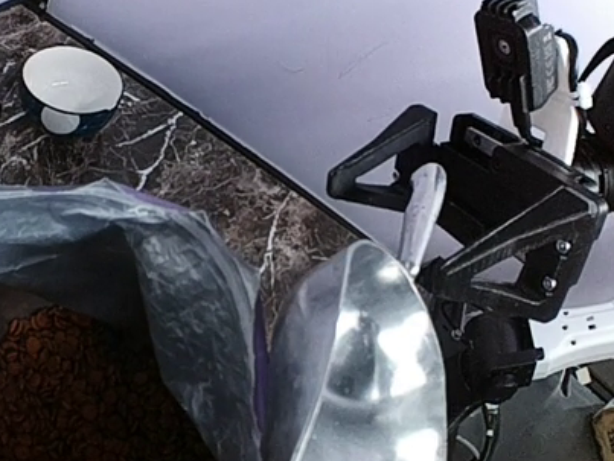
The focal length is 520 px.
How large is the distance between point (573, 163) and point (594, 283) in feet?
1.677

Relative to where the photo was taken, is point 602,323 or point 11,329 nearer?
point 11,329

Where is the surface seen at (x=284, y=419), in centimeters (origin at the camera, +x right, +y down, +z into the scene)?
(-0.4, 4.0, 10.7)

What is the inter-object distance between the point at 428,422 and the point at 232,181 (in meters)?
0.512

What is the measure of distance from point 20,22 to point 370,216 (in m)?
0.563

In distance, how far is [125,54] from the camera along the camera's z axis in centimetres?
70.6

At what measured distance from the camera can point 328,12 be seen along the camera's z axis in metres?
0.587

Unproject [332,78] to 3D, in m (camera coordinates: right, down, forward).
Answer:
(0.034, -0.190, 0.637)

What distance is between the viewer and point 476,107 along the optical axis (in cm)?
59.8

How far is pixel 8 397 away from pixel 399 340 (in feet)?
0.704

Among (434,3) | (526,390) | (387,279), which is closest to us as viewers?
(387,279)

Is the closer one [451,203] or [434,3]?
[451,203]

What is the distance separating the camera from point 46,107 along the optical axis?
18.18 inches

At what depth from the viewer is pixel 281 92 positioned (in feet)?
2.210

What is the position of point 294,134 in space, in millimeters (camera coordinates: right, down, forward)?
(-16, -131, 706)

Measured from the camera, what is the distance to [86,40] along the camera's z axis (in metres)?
0.686

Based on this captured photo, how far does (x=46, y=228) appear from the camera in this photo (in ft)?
0.521

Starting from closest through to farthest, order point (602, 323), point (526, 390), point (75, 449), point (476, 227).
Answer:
point (75, 449) < point (476, 227) < point (602, 323) < point (526, 390)

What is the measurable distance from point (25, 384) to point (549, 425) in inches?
27.40

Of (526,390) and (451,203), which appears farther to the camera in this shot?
(526,390)

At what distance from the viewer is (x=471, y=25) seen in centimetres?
54.0

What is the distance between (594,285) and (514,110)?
562 mm

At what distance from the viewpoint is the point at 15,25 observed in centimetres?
58.5
